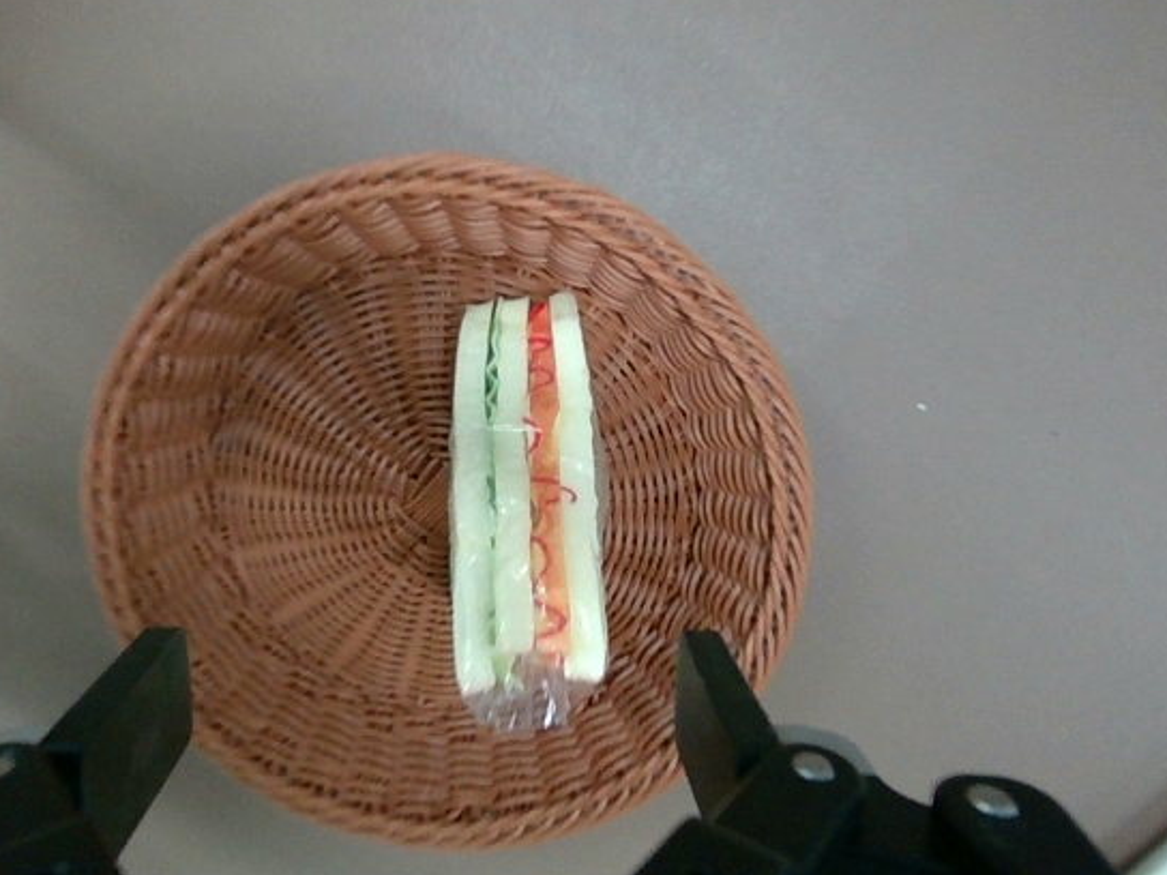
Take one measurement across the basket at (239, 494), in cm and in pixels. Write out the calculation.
Physical size ≈ 28.6 cm
Edge pixels: (203, 744), (692, 255)
Size in pixels = √((692 − 203)² + (744 − 255)²) = 692 px
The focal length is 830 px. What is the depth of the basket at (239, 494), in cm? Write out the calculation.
Distance = focal length × physical size ÷ size in pixels = 830 × 28.6 ÷ 692 = 34.3 cm
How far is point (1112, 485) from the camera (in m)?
0.370
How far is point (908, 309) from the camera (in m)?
0.359
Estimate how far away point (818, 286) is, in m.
0.358
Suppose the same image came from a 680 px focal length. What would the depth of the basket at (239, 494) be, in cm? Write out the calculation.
Distance = focal length × physical size ÷ size in pixels = 680 × 28.6 ÷ 692 = 28.1 cm
